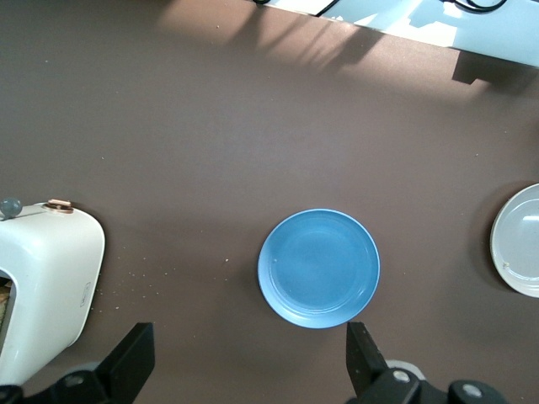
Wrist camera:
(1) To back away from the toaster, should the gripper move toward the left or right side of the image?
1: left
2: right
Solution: 2
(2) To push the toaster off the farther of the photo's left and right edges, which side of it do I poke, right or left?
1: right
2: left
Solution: 2
